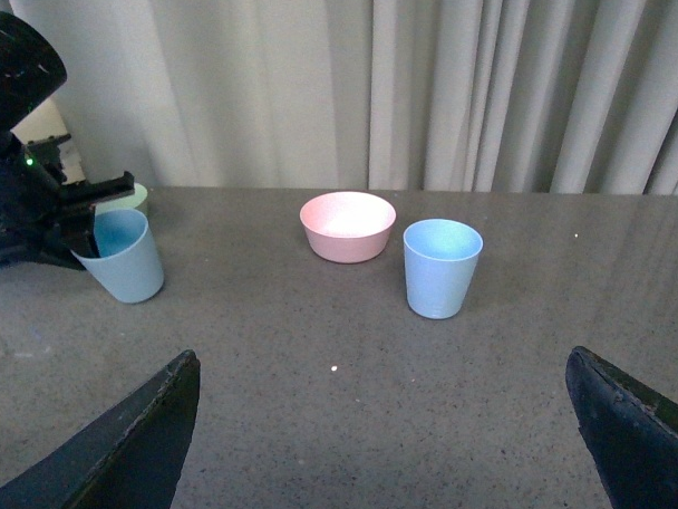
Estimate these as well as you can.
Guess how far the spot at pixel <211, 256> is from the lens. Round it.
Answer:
58 centimetres.
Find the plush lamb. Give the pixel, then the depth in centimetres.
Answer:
No plush lamb in this image.
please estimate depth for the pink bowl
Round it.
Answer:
63 centimetres.
